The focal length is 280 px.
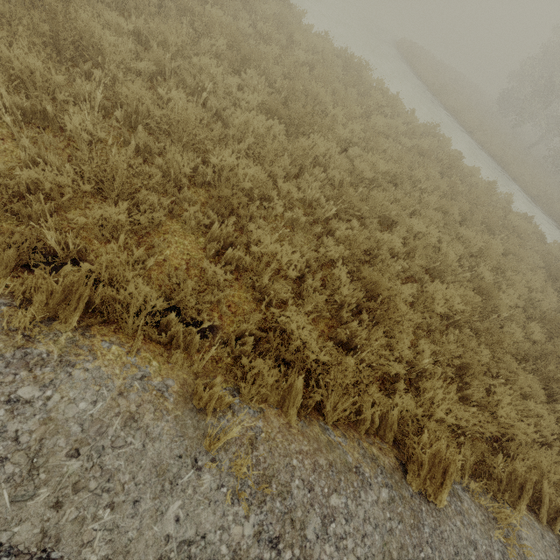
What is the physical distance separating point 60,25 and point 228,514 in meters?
6.01

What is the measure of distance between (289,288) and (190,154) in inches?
89.2

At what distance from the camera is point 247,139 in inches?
190

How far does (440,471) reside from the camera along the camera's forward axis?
290 cm

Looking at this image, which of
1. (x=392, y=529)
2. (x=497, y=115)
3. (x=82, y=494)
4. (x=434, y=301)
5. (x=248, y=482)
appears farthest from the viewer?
(x=497, y=115)

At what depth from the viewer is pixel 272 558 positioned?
2010 mm

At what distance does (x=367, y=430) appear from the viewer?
3383mm

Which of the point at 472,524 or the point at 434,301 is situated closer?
the point at 472,524

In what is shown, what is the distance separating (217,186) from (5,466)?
3.72m

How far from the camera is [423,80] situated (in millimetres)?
20578

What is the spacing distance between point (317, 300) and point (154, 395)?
87.8 inches

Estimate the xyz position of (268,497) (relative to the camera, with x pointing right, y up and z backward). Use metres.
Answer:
(-0.09, -1.70, -2.19)

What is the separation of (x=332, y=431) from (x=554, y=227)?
22.0m

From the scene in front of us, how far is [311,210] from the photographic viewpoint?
496 centimetres

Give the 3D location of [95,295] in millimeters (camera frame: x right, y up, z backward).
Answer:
(-1638, -136, -2490)

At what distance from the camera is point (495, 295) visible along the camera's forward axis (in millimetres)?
6098

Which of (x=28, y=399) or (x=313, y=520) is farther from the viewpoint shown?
(x=313, y=520)

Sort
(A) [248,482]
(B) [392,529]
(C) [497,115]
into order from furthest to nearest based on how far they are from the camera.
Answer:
(C) [497,115]
(B) [392,529]
(A) [248,482]

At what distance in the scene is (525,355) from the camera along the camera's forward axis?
606cm

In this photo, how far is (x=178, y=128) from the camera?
4488 millimetres

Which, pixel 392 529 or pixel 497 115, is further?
pixel 497 115

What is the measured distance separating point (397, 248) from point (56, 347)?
5205 millimetres

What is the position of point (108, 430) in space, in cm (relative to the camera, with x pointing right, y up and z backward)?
(-119, -104, -194)
